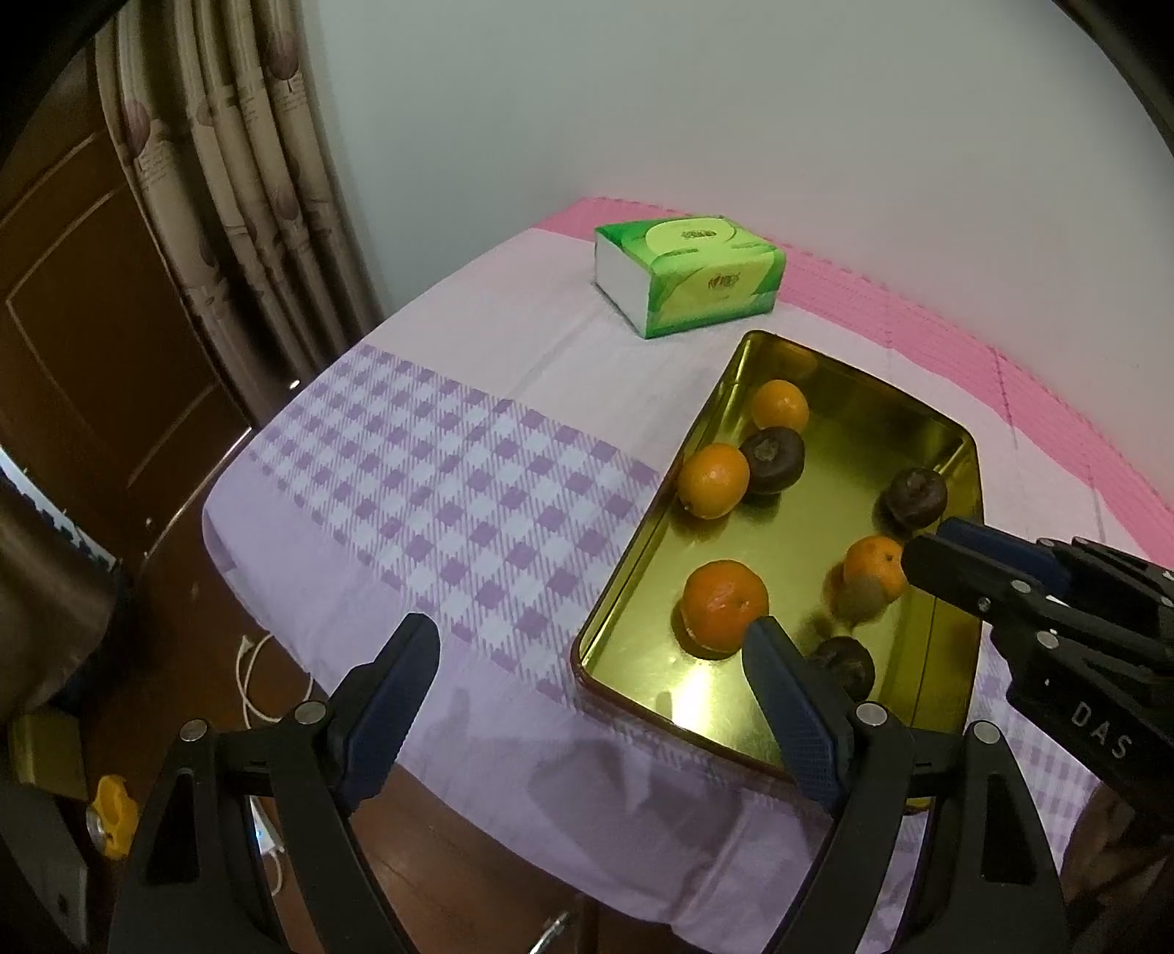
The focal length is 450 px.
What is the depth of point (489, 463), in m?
0.26
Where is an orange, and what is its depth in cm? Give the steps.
Location: (723, 602)
Opposite edges: (691, 637), (750, 569)
Size in the image = √((750 − 691)² + (637 − 569)²) = 90 px
Actual size ≈ 3.9 cm
Distance = focal length × actual size ÷ size in the image = 450 × 3.9 ÷ 90 = 19.5 cm
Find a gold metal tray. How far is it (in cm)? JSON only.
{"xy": [661, 558], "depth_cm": 22.8}
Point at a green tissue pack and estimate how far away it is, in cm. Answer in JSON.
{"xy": [690, 268], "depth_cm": 28.9}
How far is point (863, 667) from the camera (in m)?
0.17
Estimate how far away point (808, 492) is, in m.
0.25
